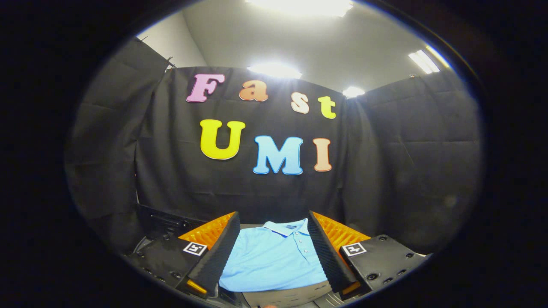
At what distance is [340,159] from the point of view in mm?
1078

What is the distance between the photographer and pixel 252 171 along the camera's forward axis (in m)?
0.951

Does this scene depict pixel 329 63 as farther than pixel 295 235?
Yes

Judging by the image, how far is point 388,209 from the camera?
64.8 centimetres

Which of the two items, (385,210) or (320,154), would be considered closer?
(385,210)

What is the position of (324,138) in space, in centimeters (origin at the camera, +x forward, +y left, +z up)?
(107.8, -37.8, 19.8)

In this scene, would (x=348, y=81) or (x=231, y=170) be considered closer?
(x=231, y=170)

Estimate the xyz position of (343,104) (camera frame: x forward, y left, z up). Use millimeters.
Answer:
(1180, -654, 627)

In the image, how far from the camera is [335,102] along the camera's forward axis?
116.6 cm

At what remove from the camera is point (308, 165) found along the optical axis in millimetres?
1027

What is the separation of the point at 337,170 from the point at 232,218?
3.535 feet

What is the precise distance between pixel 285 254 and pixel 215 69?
1404mm

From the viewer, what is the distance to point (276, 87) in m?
1.040

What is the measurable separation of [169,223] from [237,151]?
2.286ft

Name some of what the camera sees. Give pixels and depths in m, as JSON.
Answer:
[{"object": "folded light-blue polo shirt", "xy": [274, 256], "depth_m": 0.238}]

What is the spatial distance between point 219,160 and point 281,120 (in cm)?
56.2

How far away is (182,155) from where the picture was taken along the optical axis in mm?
787

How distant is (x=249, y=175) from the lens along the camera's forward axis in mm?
942
